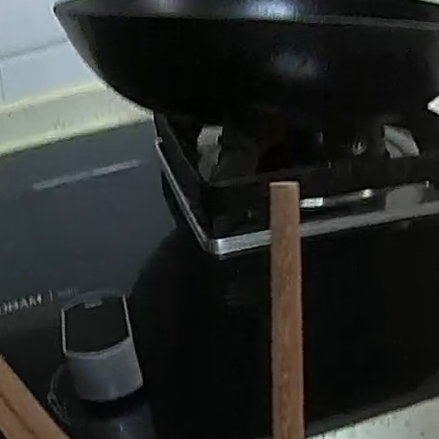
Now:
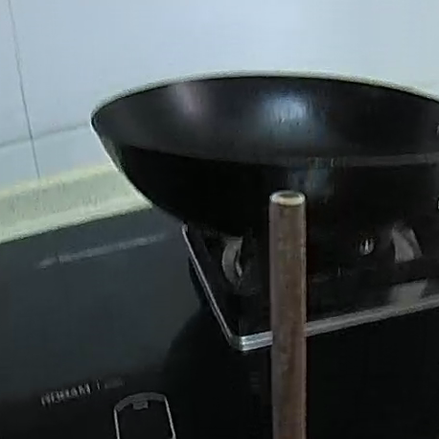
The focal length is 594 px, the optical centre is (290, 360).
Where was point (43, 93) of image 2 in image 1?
[11, 11]
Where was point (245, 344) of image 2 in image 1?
[222, 248]
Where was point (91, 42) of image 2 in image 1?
out of view
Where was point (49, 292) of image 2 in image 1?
[7, 208]
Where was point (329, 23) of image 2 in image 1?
out of view
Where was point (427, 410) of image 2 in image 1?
[435, 318]
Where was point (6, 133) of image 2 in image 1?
out of view
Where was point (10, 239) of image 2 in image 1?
out of view
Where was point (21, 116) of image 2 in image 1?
out of view
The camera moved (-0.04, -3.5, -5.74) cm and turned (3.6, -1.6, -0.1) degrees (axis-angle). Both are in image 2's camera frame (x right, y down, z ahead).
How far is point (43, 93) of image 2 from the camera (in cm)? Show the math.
Match in image 1: (11, 11)
Lens distortion: too large to triangulate
Depth ~ 59.5 cm
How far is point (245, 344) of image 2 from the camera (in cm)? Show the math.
Match in image 1: (222, 248)
Lens distortion: small
With the camera's turn undone = (222, 248) rotated by (-3.6, 1.6, 0.1) degrees = (240, 286)
Parallax in y = 286 - 344 = -58 px
Pixels from centre = 286 - 360 = -74 px
Depth = (focal length * move down - pixels from centre * move ahead) / parallax = (594 * (-3.5) - (-74) * (-5.74)) / (-58) = (-2079 - 424.76) / (-58) = -2503.76 / (-58) = 43.2 cm
